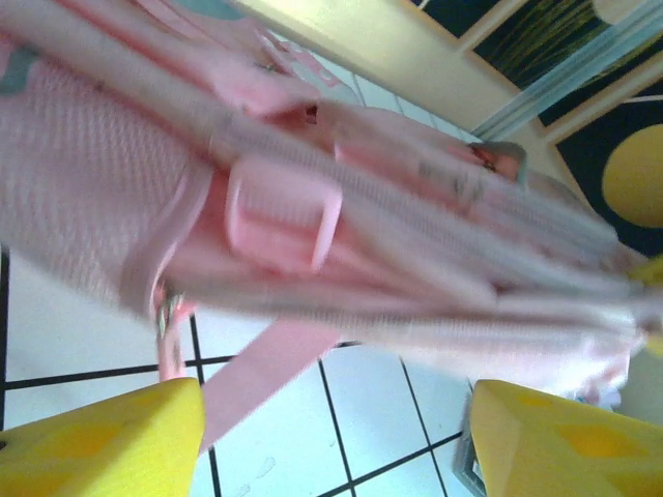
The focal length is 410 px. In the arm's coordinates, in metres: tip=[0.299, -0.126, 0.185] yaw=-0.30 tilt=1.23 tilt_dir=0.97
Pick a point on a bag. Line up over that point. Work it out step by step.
Bag: at (357, 253)
Going straight down, the gripper lands at: (106, 486)
Gap right in the image ≈ 0.013 m
Gap up in the image ≈ 0.050 m
Image right, in the arm's axes = (cos(yaw), sin(yaw)) = (cos(-0.30), sin(-0.30)) = (0.955, -0.296)
Image up, in the arm's axes = (-sin(yaw), cos(yaw)) = (0.296, 0.955)
Move = gap right * image right + gap up * image up = 0.013 * (0.955, -0.296) + 0.050 * (0.296, 0.955) = (0.027, 0.044) m
New position = tip + move = (0.299, -0.126) + (0.027, 0.044) = (0.326, -0.082) m
Distance to move = sqrt(0.027^2 + 0.044^2) = 0.052 m
Lined up already (within 0.02 m)? 0.052 >= 0.02, so no
